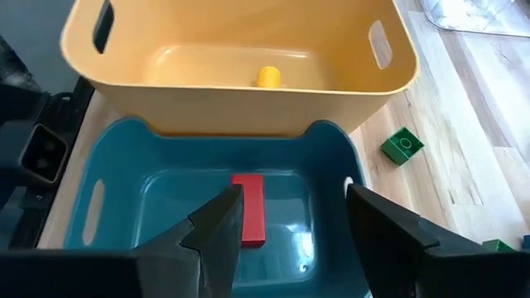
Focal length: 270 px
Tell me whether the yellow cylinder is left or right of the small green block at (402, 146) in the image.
Left
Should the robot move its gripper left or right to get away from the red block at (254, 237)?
Right
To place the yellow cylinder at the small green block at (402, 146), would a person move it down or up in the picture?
Down
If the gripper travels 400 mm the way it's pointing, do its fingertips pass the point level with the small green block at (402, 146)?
Yes
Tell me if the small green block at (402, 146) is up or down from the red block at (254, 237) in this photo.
Up
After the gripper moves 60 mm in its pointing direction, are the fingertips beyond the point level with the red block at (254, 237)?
No
